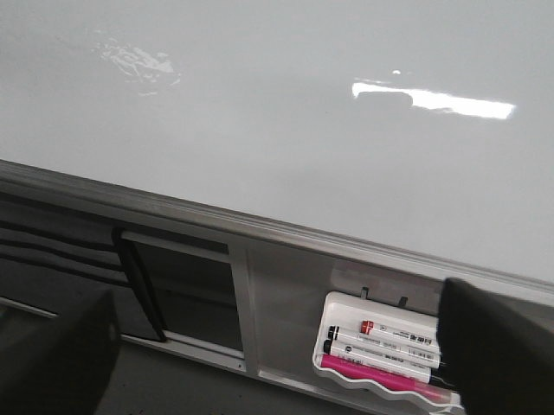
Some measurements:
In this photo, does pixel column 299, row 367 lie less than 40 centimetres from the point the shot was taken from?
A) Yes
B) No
B) No
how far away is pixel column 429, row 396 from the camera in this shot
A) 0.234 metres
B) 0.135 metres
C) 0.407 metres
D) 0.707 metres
C) 0.407 metres
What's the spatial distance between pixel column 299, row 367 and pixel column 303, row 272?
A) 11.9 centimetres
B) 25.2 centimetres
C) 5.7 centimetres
B) 25.2 centimetres
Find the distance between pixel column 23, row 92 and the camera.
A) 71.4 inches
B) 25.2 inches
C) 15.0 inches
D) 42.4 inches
C) 15.0 inches
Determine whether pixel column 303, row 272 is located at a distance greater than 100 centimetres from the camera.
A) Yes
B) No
B) No
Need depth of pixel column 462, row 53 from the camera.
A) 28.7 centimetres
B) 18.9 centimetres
A) 28.7 centimetres
